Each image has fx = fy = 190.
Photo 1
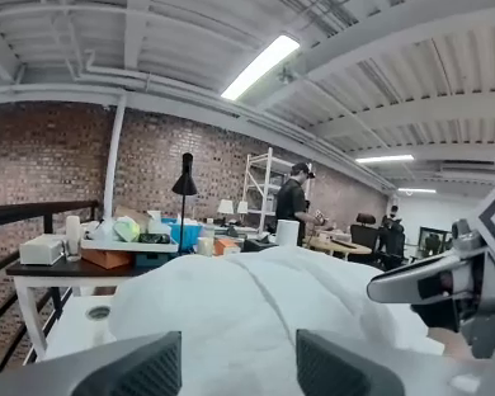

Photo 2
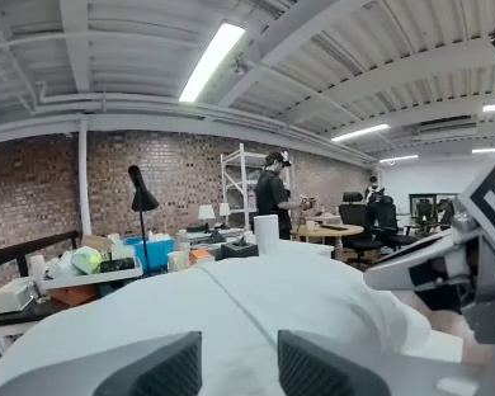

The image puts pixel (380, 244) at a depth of 2.44 m.
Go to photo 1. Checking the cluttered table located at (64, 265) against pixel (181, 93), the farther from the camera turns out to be pixel (181, 93).
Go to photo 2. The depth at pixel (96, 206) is 2.18 m.
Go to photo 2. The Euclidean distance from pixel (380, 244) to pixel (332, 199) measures 2.77 m.
